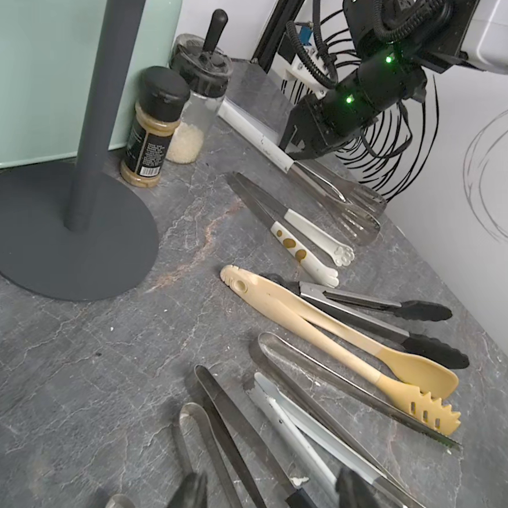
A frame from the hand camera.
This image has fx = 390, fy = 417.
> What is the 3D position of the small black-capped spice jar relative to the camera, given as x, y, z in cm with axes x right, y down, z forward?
(-8.8, -13.2, 32.3)
